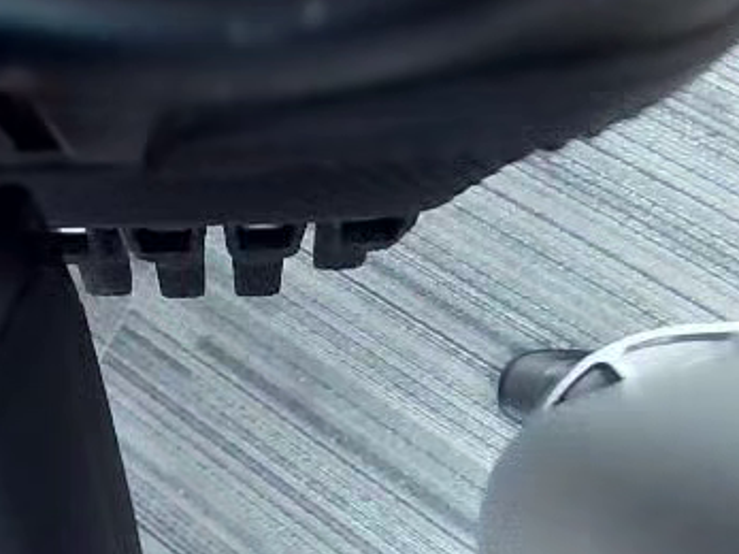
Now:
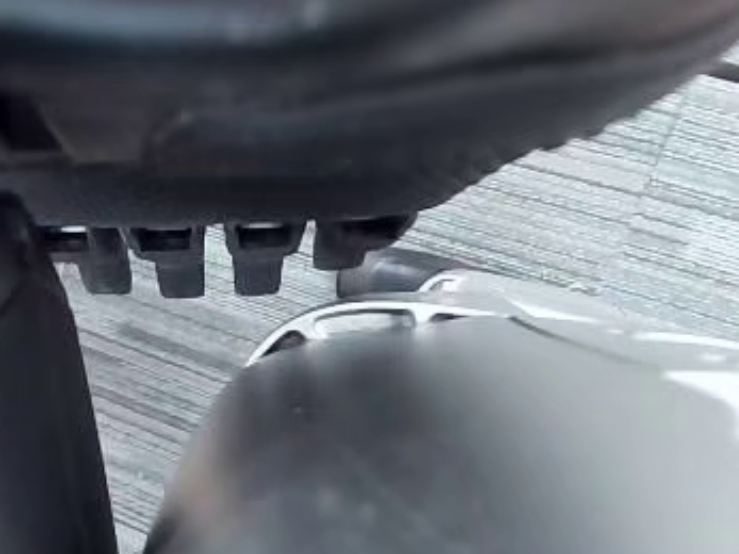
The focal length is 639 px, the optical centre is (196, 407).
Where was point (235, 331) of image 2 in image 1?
[318, 370]
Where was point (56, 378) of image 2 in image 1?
on the gripper
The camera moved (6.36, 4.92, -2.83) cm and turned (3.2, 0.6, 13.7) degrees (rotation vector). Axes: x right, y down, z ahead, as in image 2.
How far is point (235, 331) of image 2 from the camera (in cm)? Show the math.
Same point in image 1: (318, 370)
Lens distortion: small
Corrected for the turn = (318, 370) rotated by (-3.2, -0.6, -13.7) degrees = (303, 379)
Disparity in x = 303 - 235 = 68 px
Pixels from centre = 303 - 196 = 107 px
Depth = (focal length × move right - pixels from centre × move ahead) / disparity = (639 × 6.36 - 107 × (-2.83)) / 68 = (4064.04 - (-302.81)) / 68 = 4366.85 / 68 = 64.2 cm
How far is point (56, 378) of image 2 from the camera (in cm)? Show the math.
Same point in image 1: it moves with the camera, so can't triangulate
Depth by eye ≈ 6.2 cm
